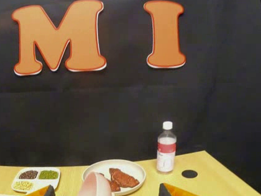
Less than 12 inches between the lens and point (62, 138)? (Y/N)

N

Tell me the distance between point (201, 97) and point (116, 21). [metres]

0.450

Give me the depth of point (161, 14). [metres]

0.688

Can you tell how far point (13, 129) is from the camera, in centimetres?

67.0

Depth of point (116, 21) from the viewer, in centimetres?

66.7

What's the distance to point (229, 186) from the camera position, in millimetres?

473

